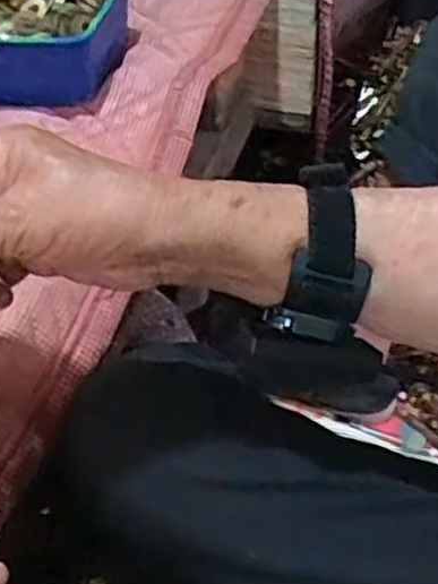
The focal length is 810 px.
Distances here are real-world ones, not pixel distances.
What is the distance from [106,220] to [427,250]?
0.467ft

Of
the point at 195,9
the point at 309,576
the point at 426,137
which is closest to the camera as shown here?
the point at 309,576

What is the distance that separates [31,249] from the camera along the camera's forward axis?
351 millimetres

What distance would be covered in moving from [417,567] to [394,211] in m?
0.17

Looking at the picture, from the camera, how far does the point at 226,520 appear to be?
416mm

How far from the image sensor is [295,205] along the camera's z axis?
36.0cm

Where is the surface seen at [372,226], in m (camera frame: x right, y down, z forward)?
(0.069, -0.029, 0.360)

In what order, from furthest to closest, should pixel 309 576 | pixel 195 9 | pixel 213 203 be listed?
pixel 195 9
pixel 309 576
pixel 213 203

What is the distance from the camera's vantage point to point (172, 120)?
0.61m

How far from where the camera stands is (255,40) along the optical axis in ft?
2.69

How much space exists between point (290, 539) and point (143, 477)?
0.263 feet

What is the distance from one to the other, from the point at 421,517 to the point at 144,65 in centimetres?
41.0

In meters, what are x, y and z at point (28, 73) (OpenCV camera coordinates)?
(-0.142, -0.164, 0.604)

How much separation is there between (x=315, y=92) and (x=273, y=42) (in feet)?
0.27

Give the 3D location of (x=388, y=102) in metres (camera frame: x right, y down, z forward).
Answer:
(0.251, -0.281, 1.172)

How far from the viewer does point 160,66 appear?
25.48 inches

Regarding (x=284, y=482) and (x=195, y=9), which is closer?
(x=284, y=482)

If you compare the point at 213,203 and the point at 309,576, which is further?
the point at 309,576

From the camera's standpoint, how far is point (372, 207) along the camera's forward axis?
364mm

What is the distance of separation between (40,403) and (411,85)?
49.7cm

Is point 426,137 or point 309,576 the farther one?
point 426,137

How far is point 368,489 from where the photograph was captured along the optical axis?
42.0 cm

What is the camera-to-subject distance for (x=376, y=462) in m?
0.45
